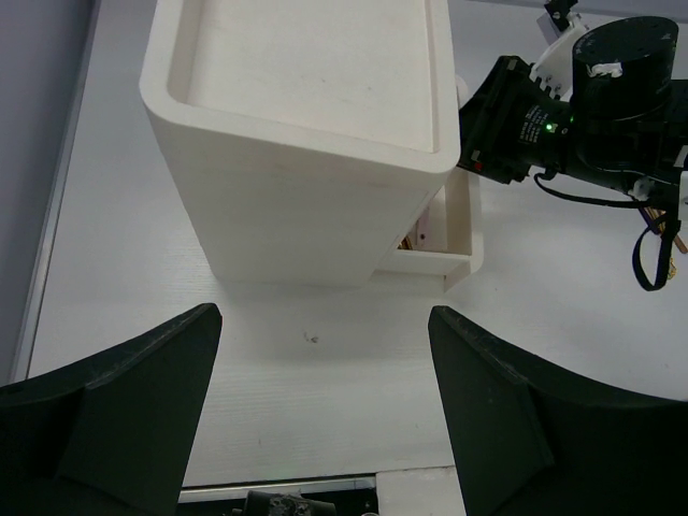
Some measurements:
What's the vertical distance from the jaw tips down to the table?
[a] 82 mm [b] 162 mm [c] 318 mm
c

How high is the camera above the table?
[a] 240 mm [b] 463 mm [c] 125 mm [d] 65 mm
b

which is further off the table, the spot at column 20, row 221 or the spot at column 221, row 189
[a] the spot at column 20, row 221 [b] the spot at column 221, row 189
b

